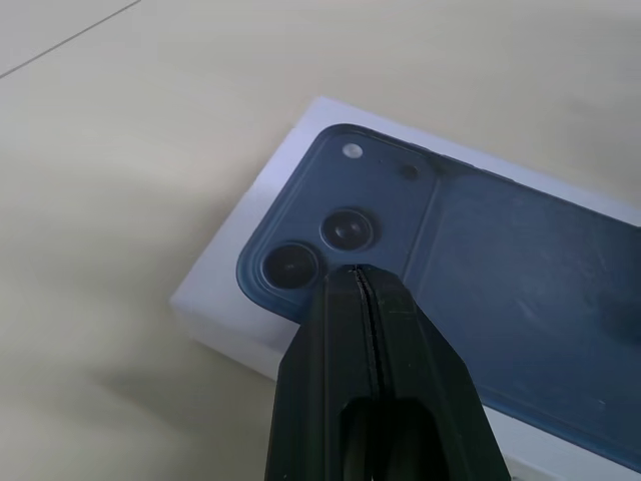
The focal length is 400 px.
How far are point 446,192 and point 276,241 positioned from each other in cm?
5.8

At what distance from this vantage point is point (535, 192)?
13.4 cm

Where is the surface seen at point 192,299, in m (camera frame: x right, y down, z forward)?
(-0.033, 0.014, 0.100)

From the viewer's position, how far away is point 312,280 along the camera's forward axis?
0.345 feet

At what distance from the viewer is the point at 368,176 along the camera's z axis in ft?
0.412

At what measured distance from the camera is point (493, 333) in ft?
0.336

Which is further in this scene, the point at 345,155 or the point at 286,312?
the point at 345,155

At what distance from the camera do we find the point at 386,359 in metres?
0.062

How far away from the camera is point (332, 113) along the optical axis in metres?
0.140

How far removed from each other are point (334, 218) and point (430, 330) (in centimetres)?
5.4

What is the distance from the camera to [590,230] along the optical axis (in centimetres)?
12.7

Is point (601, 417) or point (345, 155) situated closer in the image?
point (601, 417)

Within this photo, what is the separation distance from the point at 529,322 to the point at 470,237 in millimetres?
29

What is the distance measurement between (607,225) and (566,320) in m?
0.044

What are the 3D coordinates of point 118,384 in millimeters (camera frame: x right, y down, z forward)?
(-58, 41, 113)

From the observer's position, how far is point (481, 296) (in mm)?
108

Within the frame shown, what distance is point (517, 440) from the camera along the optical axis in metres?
0.087

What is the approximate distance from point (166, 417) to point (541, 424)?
0.313ft

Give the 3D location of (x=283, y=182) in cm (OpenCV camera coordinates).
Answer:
(-1.1, -1.8, 12.2)

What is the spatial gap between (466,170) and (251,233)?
7.6cm
